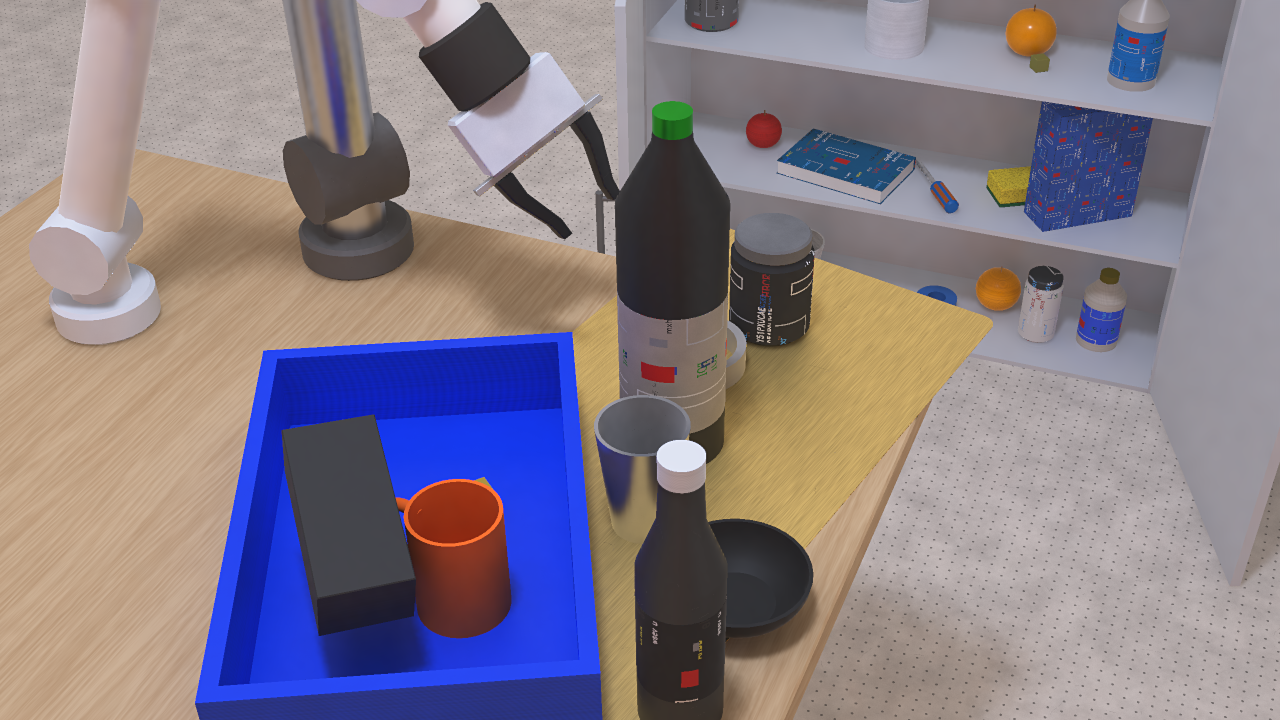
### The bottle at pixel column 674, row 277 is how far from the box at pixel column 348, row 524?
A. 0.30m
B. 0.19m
A

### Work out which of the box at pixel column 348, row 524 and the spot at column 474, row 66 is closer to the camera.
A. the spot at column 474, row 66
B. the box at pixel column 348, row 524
B

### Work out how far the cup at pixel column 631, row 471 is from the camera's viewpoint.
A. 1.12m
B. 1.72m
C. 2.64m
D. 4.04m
A

